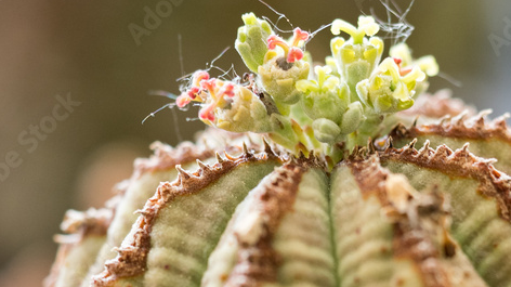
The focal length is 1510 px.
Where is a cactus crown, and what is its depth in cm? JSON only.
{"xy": [314, 89], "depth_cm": 14.2}
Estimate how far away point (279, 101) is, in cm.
14.1
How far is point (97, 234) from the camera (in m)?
0.155
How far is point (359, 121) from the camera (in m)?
0.143
